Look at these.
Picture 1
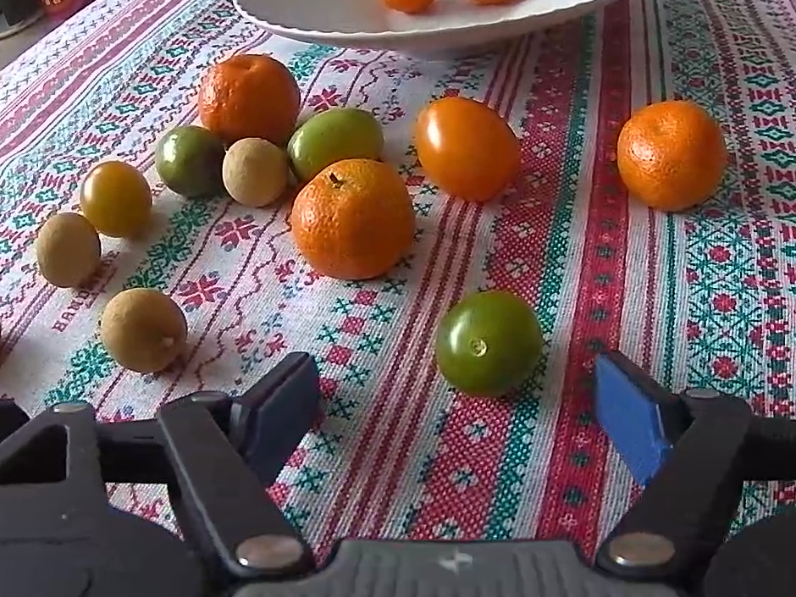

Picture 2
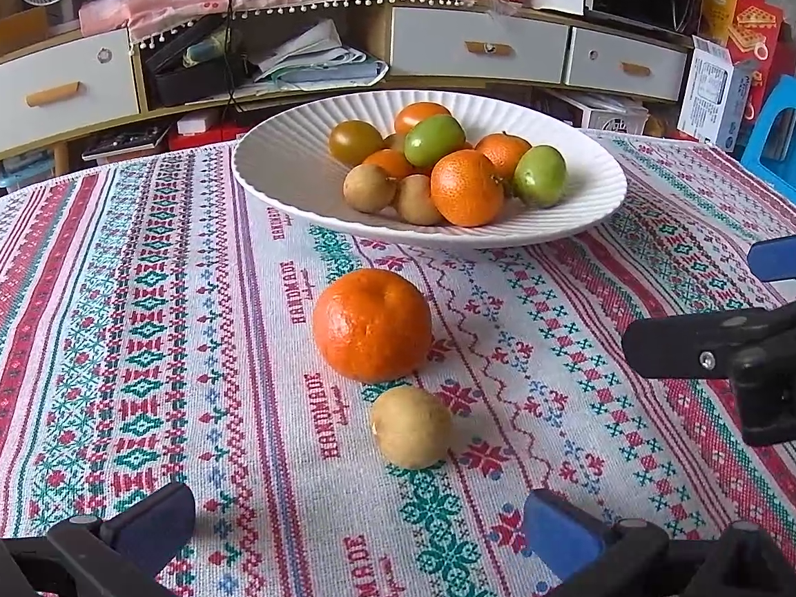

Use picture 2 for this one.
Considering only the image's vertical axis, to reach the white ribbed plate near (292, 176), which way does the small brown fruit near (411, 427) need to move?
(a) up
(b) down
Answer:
a
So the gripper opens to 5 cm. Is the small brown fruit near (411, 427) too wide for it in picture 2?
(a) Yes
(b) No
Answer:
b
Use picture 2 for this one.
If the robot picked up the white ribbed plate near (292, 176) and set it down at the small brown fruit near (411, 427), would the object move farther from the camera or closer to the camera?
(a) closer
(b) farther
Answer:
a
